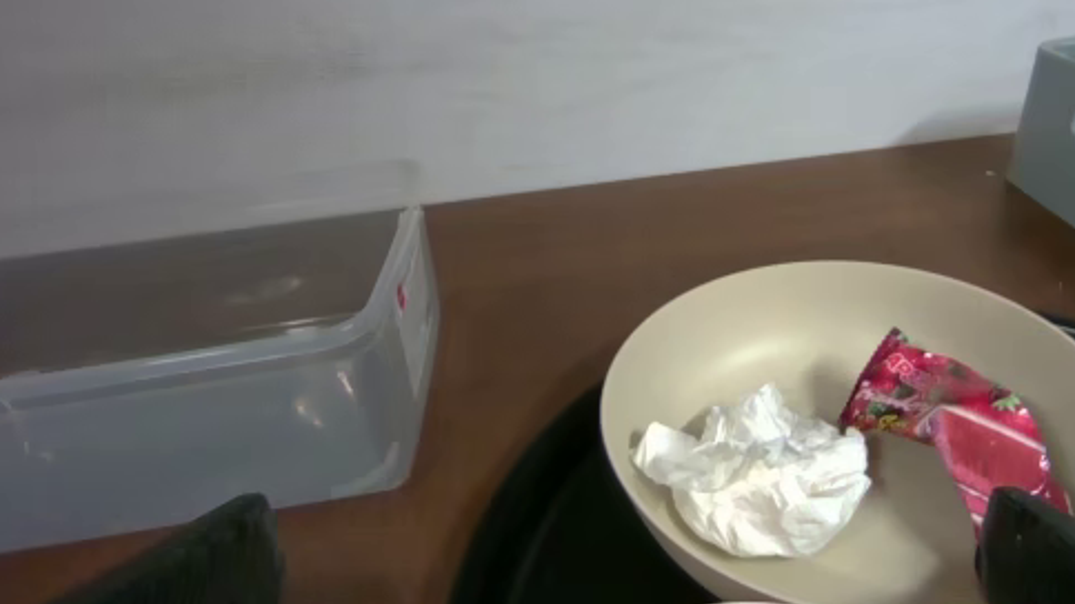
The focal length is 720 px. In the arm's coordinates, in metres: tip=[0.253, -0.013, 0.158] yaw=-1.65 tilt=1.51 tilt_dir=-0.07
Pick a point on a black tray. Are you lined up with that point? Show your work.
Black tray: pixel (571, 580)
Going straight down, the gripper lands: below the picture
Error right in the picture ≈ -0.039 m
Error up in the picture ≈ 0.116 m
Picture right, in the arm's axes = (cos(yaw), sin(yaw)) = (cos(-1.65), sin(-1.65)) = (-0.079, -0.997)
Picture up, in the arm's axes = (-sin(yaw), cos(yaw)) = (0.997, -0.079)
Move = error right · picture right + error up · picture up = -0.039 · (-0.079, -0.997) + 0.116 · (0.997, -0.079) = (0.119, 0.030) m
New position = tip + move = (0.253, -0.013) + (0.119, 0.030) = (0.372, 0.017) m
Length of the move = √(0.119² + 0.030²) = 0.123 m
Lined up (within 0.02 m)? 0.123 ≥ 0.02, so no
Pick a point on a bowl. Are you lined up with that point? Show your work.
Bowl: pixel (782, 325)
Going straight down, the gripper lands: below the picture
Error right in the picture ≈ 0.064 m
Error up in the picture ≈ 0.248 m
Picture right, in the arm's axes = (cos(yaw), sin(yaw)) = (cos(-1.65), sin(-1.65)) = (-0.079, -0.997)
Picture up, in the arm's axes = (-sin(yaw), cos(yaw)) = (0.997, -0.079)
Move = error right · picture right + error up · picture up = 0.064 · (-0.079, -0.997) + 0.248 · (0.997, -0.079) = (0.242, -0.083) m
New position = tip + move = (0.253, -0.013) + (0.242, -0.083) = (0.495, -0.096) m
Length of the move = √(0.242² + (-0.083)²) = 0.256 m
Lined up (within 0.02 m)? 0.256 ≥ 0.02, so no
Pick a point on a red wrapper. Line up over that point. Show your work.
Red wrapper: pixel (922, 398)
Going straight down, the gripper lands: below the picture
Error right in the picture ≈ 0.108 m
Error up in the picture ≈ 0.169 m
Picture right, in the arm's axes = (cos(yaw), sin(yaw)) = (cos(-1.65), sin(-1.65)) = (-0.079, -0.997)
Picture up, in the arm's axes = (-sin(yaw), cos(yaw)) = (0.997, -0.079)
Move = error right · picture right + error up · picture up = 0.108 · (-0.079, -0.997) + 0.169 · (0.997, -0.079) = (0.160, -0.121) m
New position = tip + move = (0.253, -0.013) + (0.160, -0.121) = (0.413, -0.134) m
Length of the move = √(0.160² + (-0.121)²) = 0.201 m
Already lined up (within 0.02 m)? 0.201 ≥ 0.02, so no
